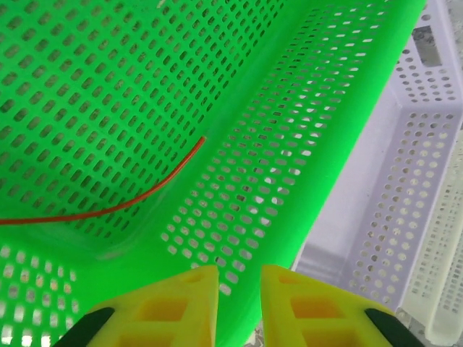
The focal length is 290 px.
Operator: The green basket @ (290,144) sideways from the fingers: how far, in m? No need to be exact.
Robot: Right 0.03 meters.
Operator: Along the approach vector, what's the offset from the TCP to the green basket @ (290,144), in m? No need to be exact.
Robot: 0.11 meters.
